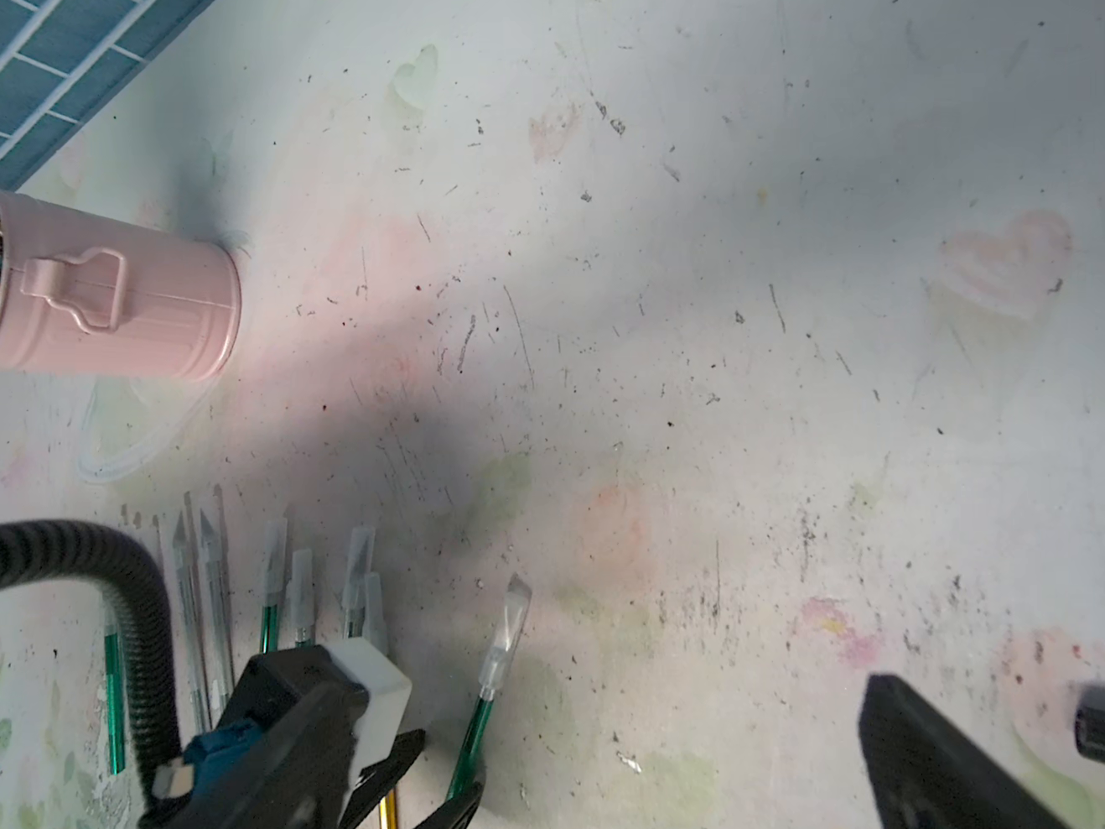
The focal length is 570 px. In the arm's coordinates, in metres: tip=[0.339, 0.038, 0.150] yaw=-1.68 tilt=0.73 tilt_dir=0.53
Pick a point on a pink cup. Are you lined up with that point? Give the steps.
Pink cup: pixel (118, 298)
Where the gripper would land if lowered straight down: (767, 560)
Gap right in the image ≈ -0.338 m
Gap up in the image ≈ 0.114 m
Image right, in the arm's axes = (cos(yaw), sin(yaw)) = (cos(-1.68), sin(-1.68)) = (-0.109, -0.994)
Image up, in the arm's axes = (-sin(yaw), cos(yaw)) = (0.994, -0.109)
Move = gap right × image right + gap up × image up = -0.338 × (-0.109, -0.994) + 0.114 × (0.994, -0.109) = (0.150, 0.324) m
Goal = tip + move = (0.339, 0.038) + (0.150, 0.324) = (0.489, 0.362) m
Length of the move = √(0.150² + 0.324²) = 0.357 m
Lined up (within 0.02 m)? 0.357 ≥ 0.02, so no
